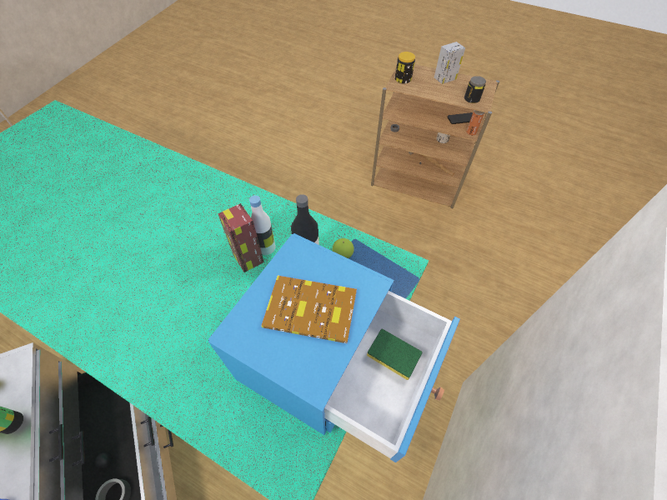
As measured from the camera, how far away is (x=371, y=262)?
119.4 centimetres

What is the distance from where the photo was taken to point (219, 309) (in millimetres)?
1098

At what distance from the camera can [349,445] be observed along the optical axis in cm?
162.0

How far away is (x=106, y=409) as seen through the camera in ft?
4.771

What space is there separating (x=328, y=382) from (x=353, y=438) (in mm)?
1082

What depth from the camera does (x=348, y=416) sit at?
0.803 m

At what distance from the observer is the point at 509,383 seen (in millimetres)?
1082

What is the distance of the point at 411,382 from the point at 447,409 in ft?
3.351

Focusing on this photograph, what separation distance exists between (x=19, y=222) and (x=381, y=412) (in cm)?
134.2

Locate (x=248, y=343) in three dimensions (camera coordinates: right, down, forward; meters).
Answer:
(-0.172, 0.191, 0.762)

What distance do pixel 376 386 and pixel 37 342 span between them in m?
1.893

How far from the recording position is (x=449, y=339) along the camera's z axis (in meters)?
0.780

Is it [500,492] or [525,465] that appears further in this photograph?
[500,492]

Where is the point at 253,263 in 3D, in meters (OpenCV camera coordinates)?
(-0.250, 0.043, 1.163)

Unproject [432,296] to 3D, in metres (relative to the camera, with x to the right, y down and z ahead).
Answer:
(0.537, 0.252, 2.037)

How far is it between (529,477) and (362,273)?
20.08 inches

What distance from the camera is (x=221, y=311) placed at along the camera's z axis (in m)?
1.095

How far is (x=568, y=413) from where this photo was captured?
679mm

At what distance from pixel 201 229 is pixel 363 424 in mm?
823

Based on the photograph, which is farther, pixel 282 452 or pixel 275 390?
pixel 282 452

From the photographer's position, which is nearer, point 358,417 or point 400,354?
point 358,417
